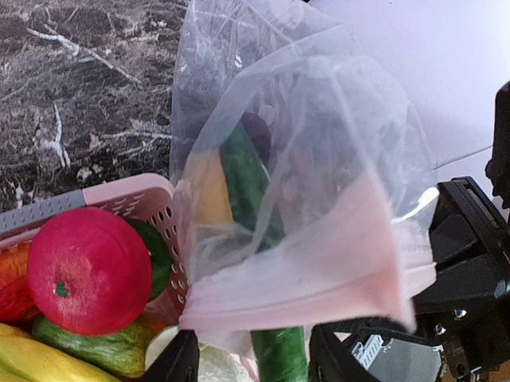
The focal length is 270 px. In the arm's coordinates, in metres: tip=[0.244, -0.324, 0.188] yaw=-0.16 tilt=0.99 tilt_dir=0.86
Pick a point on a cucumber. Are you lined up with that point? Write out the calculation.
Cucumber: at (279, 348)
Spot straight below the gripper: (254, 336)
Offset right in the picture: about 0.003 m
Offset up in the picture: about -0.004 m
Picture right, in the arm's axes = (cos(yaw), sin(yaw)) = (cos(-0.16), sin(-0.16)) = (0.987, -0.159)
Picture up, in the arm's axes = (-sin(yaw), cos(yaw)) = (0.159, 0.987)
Move = offset right * picture right + offset up * picture up = 0.003 * (0.987, -0.159) + (-0.004) * (0.159, 0.987) = (0.002, -0.004) m
New position = tip + move = (0.244, -0.324) + (0.002, -0.004) = (0.246, -0.328) m
Length of the move = sqrt(0.002^2 + (-0.004)^2) = 0.004 m
Lined up (within 0.02 m)? 0.004 < 0.02, so yes
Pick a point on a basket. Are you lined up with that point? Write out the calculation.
Basket: at (140, 196)
Spot straight below the gripper: (254, 336)
Offset right in the picture: about -0.019 m
Offset up in the picture: about 0.083 m
Picture right, in the arm's axes = (cos(yaw), sin(yaw)) = (cos(-0.16), sin(-0.16)) = (0.987, -0.159)
Picture up, in the arm's axes = (-sin(yaw), cos(yaw)) = (0.159, 0.987)
Move = offset right * picture right + offset up * picture up = -0.019 * (0.987, -0.159) + 0.083 * (0.159, 0.987) = (-0.006, 0.085) m
New position = tip + move = (0.244, -0.324) + (-0.006, 0.085) = (0.238, -0.239) m
Length of the move = sqrt((-0.006)^2 + 0.085^2) = 0.085 m
Lined up (within 0.02 m)? 0.085 >= 0.02, so no
